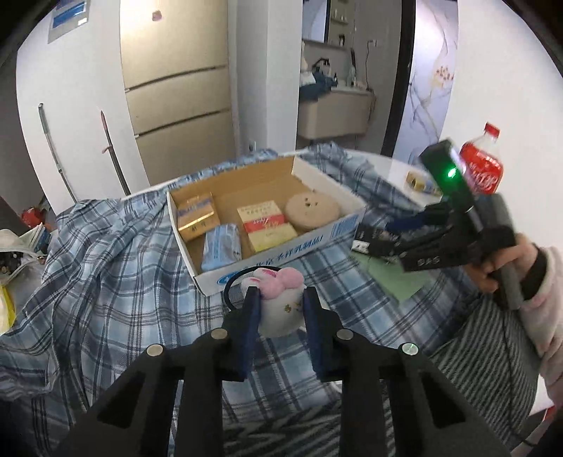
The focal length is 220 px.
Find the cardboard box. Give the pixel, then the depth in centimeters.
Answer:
(282, 243), 22.9 centimeters

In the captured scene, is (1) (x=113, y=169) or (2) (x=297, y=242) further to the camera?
(1) (x=113, y=169)

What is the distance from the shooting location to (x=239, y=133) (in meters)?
1.592

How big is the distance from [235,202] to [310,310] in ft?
0.908

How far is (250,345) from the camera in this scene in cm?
7.9

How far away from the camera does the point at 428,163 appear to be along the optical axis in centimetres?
14.3

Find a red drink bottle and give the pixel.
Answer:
[482,169]

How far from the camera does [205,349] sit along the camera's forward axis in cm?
6.7

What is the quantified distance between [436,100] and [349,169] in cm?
173.2

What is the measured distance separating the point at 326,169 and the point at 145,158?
37.21 inches

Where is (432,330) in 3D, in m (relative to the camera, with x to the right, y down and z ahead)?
(0.175, 0.108, 0.189)

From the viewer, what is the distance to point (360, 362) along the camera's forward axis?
6.1cm

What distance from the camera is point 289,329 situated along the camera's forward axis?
0.132m

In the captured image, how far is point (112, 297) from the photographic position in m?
0.199

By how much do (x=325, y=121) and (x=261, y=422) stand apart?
1.679 meters

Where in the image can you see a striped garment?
[486,352]

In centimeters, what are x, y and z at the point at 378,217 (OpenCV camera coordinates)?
(15.8, -3.3, 32.9)

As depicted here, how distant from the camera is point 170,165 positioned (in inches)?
38.78

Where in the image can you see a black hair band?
(230, 284)

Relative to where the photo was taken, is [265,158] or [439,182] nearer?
[439,182]

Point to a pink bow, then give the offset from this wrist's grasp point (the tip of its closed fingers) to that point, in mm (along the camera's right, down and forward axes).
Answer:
(282, 302), offset (1, 5, -5)

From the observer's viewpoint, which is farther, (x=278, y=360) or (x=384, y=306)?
(x=384, y=306)
